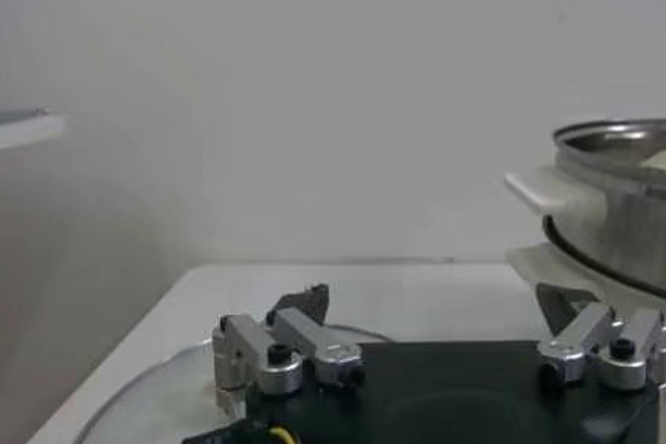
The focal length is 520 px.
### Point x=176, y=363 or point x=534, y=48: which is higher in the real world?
point x=534, y=48

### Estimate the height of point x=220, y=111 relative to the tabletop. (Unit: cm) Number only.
20.1

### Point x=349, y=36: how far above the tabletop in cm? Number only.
29.4

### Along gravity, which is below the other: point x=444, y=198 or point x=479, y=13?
point x=444, y=198

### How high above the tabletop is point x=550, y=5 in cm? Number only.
33.5

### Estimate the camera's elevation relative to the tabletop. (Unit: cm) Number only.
28.4

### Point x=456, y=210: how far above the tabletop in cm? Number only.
7.1

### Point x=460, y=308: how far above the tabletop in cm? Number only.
0.0

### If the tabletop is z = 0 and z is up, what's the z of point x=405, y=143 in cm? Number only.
16.2

